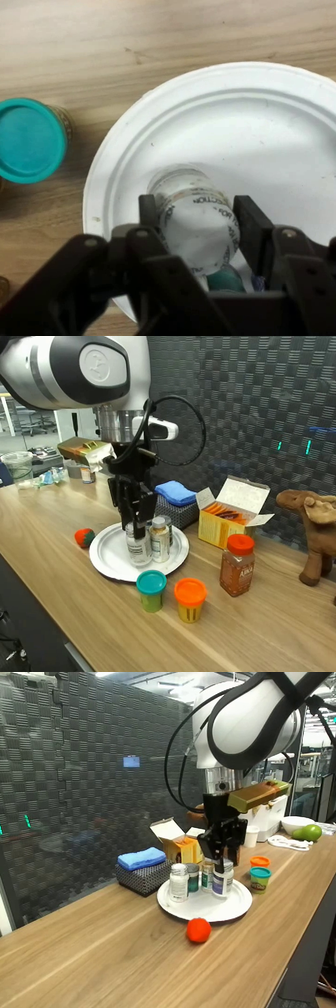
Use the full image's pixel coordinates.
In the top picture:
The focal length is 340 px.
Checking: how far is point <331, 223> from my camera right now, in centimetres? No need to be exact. Roughly 26 centimetres.
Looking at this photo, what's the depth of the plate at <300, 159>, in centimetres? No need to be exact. Roughly 25 centimetres.
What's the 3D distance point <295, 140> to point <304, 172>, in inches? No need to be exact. Roughly 1 inch.
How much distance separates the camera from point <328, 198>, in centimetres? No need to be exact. Roughly 26 centimetres.
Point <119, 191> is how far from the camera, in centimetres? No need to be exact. Roughly 25 centimetres.
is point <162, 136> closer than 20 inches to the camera Yes.
